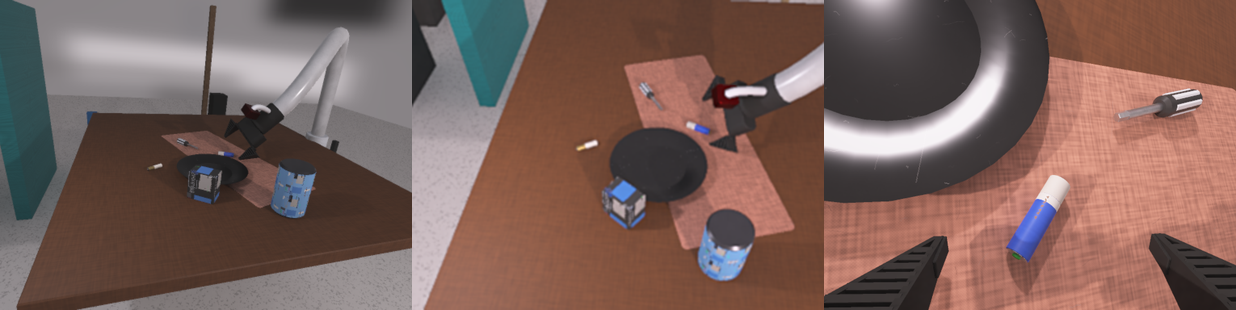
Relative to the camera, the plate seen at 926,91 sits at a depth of 15.1 cm.
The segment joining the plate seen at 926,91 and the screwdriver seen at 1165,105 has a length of 17.7 cm.
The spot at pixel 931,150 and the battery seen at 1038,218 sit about 6.6 cm from each other.
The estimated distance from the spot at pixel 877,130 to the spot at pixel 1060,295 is 13.3 cm.
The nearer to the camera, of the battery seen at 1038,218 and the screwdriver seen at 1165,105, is the battery.
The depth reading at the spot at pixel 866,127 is 13.3 cm.
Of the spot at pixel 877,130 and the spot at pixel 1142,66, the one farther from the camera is the spot at pixel 1142,66.
